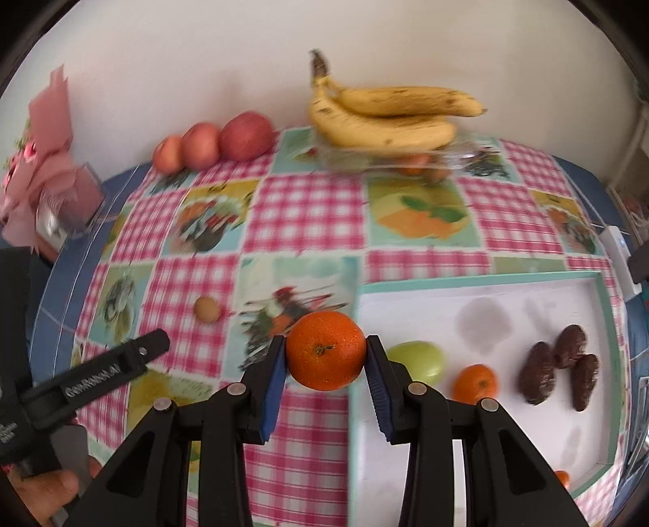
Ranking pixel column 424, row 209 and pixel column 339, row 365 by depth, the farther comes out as pixel column 424, row 209.
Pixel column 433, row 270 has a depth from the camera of 20.4 cm.
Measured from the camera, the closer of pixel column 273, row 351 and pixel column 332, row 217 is pixel column 273, row 351.
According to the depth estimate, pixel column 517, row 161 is 26.9 cm from the camera.
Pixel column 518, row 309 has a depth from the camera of 17.5 cm.
